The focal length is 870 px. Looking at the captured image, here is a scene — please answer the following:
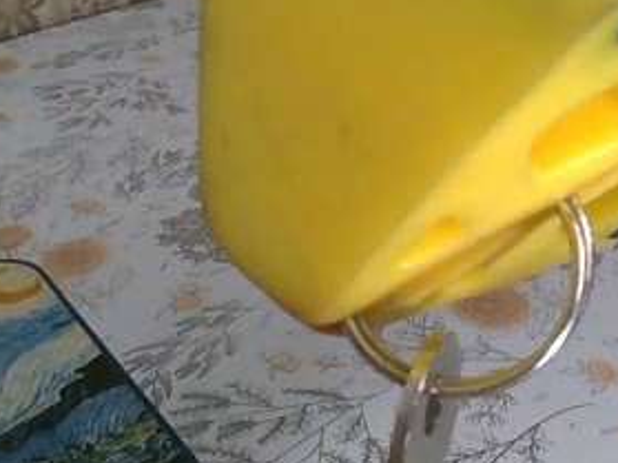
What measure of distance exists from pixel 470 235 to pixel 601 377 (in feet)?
1.083

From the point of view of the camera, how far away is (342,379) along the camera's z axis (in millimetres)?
364

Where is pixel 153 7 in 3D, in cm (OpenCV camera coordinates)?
(-12.9, -19.0, 77.9)

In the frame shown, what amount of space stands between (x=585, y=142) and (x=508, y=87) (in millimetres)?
14

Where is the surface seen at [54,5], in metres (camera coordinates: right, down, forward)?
(-0.199, -0.179, 0.739)

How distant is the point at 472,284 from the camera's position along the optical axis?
0.075m

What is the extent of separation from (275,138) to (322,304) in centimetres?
1.3

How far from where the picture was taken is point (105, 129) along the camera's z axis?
56.8cm

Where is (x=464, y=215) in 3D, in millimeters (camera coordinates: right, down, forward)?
(11, -1, 61)

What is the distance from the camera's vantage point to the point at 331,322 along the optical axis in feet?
0.232

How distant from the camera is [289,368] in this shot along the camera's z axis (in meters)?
0.369

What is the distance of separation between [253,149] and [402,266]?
14mm

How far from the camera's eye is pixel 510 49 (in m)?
0.050

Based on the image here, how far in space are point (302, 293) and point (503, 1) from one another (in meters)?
0.029

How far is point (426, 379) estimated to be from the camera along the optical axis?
7.4cm

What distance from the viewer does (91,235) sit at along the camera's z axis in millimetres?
459

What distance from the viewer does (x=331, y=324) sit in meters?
0.072

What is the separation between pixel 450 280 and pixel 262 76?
0.023 meters
